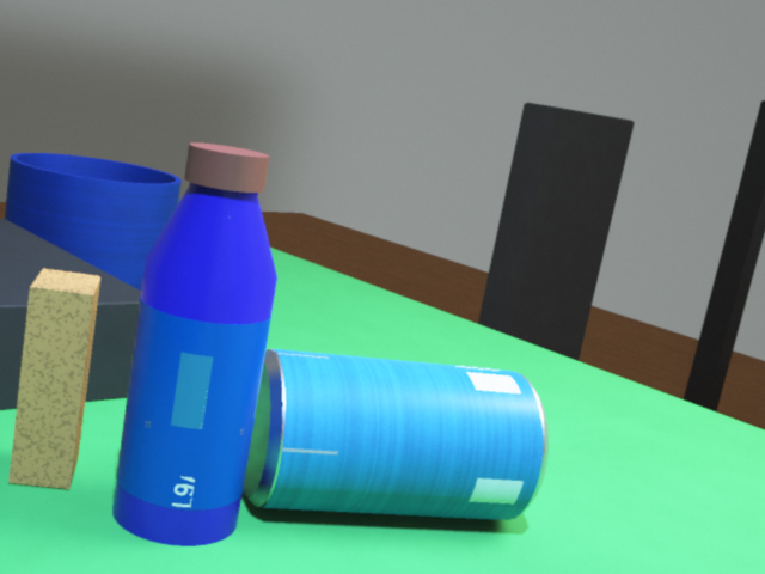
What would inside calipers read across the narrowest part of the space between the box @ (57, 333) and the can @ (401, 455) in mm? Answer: 68mm
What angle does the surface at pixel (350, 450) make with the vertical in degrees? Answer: 10 deg
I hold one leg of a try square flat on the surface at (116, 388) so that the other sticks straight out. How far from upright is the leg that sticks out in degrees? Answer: 90 deg
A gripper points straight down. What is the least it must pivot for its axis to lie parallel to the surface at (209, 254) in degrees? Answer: 23 deg
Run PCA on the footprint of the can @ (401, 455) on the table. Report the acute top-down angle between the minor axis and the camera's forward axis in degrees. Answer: 18 deg
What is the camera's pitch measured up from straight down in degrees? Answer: 79 deg
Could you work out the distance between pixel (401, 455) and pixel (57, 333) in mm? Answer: 145mm
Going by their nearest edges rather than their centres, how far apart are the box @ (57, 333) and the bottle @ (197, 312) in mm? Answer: 20mm
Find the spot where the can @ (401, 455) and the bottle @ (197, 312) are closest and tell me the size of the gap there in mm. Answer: 5mm
